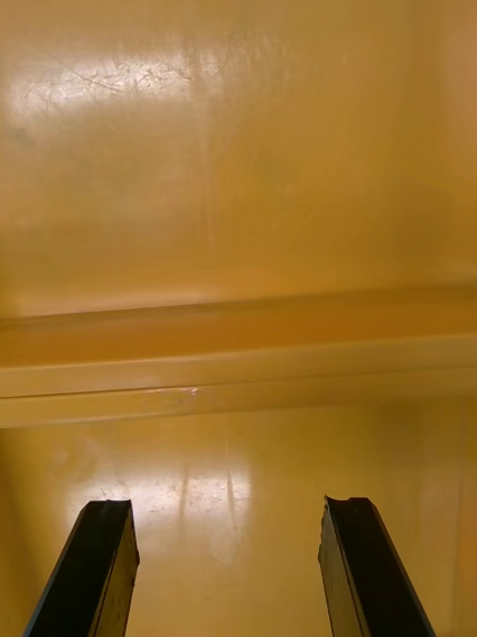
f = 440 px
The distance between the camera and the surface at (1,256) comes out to 0.25 m.
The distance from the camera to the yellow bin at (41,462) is 0.29 m.
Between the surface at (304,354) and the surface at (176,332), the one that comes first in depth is the surface at (304,354).
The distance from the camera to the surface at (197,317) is 0.24 m.
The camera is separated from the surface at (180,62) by 0.22 m.
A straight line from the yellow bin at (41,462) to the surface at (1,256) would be 0.14 m long.
